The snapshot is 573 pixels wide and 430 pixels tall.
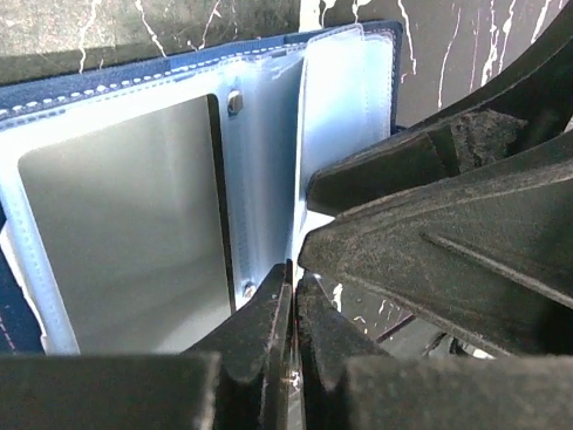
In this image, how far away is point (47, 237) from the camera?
4.27 inches

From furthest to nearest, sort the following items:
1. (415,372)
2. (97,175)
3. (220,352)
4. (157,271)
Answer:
(157,271) → (97,175) → (220,352) → (415,372)

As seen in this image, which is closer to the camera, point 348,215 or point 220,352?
point 220,352

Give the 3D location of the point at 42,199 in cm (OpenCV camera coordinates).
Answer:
(-5.5, -0.3, 10.5)

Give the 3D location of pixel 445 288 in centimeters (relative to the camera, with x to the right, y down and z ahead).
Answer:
(4.5, 2.1, 12.9)

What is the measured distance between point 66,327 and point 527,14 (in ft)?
0.87

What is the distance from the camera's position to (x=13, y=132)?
3.78 inches

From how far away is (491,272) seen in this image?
0.409 ft

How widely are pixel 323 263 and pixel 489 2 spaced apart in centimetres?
16.7

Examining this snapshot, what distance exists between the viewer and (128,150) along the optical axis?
0.376 ft

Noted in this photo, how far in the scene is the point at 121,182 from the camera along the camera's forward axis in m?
0.12

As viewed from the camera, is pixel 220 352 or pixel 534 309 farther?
pixel 534 309

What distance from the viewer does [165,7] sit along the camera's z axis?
0.12 meters

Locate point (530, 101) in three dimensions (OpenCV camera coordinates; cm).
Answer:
(8.0, -3.7, 14.7)

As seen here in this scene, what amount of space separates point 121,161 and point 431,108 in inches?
6.12

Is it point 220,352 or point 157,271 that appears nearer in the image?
point 220,352

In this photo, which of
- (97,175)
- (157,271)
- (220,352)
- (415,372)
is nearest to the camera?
(415,372)

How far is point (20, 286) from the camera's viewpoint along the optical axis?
4.26 inches

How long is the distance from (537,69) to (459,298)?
77 mm

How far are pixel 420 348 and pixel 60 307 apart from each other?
0.28 metres

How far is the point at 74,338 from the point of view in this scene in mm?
123

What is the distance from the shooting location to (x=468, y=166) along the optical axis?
157mm

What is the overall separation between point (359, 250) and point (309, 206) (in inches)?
1.76
